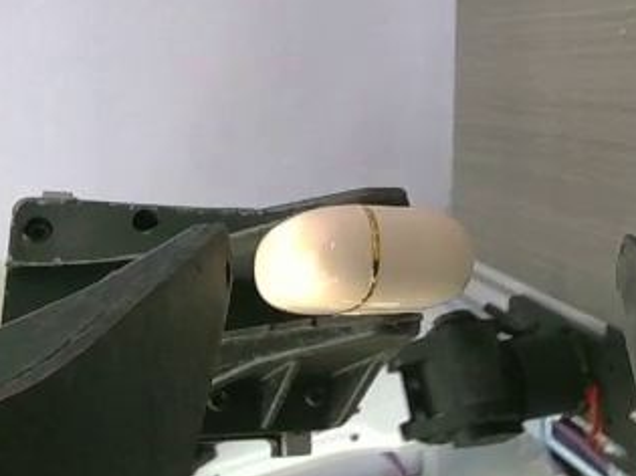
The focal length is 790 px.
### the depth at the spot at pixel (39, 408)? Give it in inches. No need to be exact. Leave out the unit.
3

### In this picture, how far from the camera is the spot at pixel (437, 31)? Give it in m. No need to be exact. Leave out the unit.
0.84

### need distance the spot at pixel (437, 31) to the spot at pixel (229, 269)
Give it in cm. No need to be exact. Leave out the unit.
74

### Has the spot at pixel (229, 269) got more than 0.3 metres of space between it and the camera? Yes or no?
no

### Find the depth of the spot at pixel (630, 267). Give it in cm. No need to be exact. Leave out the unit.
13

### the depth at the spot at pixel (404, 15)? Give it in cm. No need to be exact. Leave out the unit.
82

